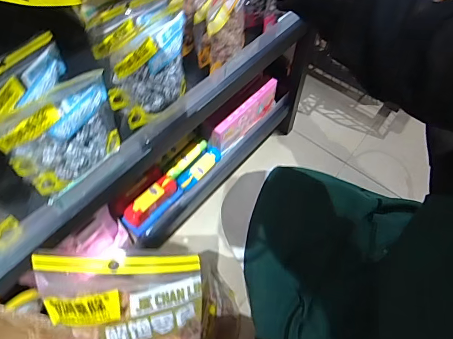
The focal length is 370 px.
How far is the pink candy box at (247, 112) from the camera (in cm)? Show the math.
Edges: (209, 143), (277, 83)
True size ≈ 19.8 cm
Size in pixels = sqrt((277 - 209)^2 + (143 - 83)^2) = 91 px
Distance from the camera = focal length * true size / size in pixels = 370 * 19.8 / 91 = 80.5 cm
